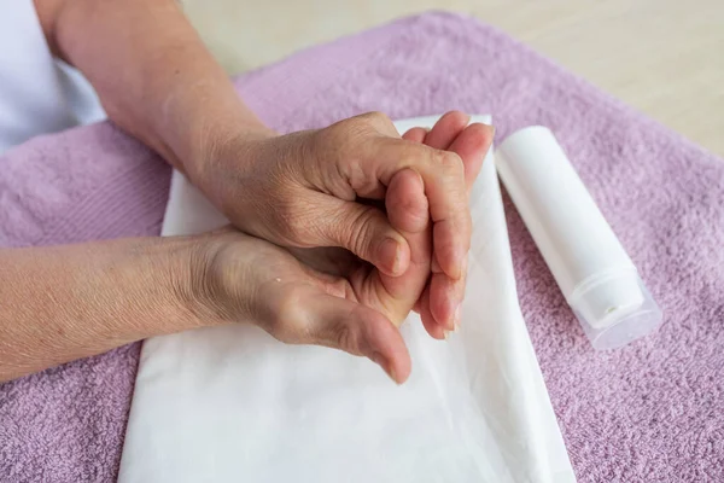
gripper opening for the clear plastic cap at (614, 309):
3.9 cm
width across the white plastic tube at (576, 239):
3.6 cm
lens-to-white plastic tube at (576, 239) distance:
49.9 cm
